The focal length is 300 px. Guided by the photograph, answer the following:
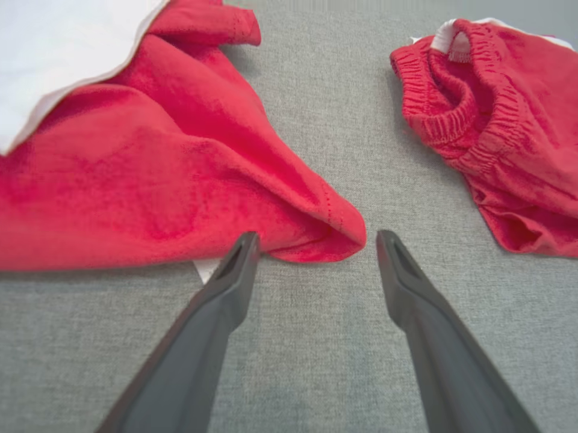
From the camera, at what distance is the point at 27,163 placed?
0.127m

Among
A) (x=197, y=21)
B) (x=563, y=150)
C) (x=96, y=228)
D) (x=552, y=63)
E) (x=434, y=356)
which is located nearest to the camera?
(x=434, y=356)

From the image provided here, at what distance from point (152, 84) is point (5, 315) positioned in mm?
119

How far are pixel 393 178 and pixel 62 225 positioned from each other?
16.6cm

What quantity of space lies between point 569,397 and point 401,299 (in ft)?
0.495

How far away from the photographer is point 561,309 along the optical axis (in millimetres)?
160

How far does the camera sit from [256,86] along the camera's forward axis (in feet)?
0.625

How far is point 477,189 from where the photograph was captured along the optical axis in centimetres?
17.3

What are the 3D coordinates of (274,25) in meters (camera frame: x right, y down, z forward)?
(-0.011, -0.147, 0.227)

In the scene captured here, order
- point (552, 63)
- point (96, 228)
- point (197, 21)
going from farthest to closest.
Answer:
point (552, 63)
point (197, 21)
point (96, 228)

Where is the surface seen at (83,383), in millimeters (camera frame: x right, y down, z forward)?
(-79, 65, 116)

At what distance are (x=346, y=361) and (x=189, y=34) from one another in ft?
0.599

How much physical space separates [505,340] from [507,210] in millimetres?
74

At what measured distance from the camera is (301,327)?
0.135 m

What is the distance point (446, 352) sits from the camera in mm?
63

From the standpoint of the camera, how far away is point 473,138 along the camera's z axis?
163 millimetres

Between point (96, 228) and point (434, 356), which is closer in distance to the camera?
point (434, 356)

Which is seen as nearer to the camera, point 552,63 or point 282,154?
point 282,154

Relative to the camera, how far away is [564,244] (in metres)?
0.163

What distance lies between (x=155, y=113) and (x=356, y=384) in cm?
14.9

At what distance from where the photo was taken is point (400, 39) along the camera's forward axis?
0.823ft

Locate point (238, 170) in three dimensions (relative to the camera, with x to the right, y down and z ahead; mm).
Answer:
(-20, -18, 119)

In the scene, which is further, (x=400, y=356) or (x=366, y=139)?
(x=366, y=139)
